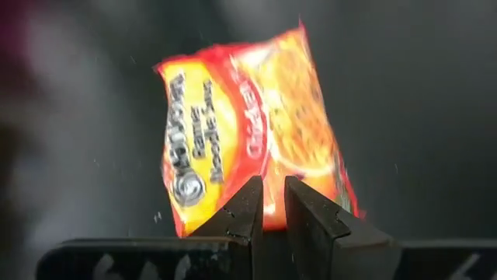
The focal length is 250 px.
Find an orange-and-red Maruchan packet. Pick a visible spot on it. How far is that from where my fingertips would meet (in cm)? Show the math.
Where the fingertips would meet: pixel (274, 186), depth ≈ 11.0 cm
Orange-and-red Maruchan packet: pixel (249, 129), depth ≈ 14.7 cm
Ahead = object depth − fingertip depth = 14.7 − 11.0 = 3.7 cm
Right of the fingertips ≈ -1.1 cm
Down from the fingertips ≈ -2.7 cm
Straight-line distance = √(ahead² + right² + down²) = √(3.7² + (-1.1)² + (-2.7)²) = 4.7 cm
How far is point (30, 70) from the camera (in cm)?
23.9
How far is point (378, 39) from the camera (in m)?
0.192
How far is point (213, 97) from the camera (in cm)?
15.4
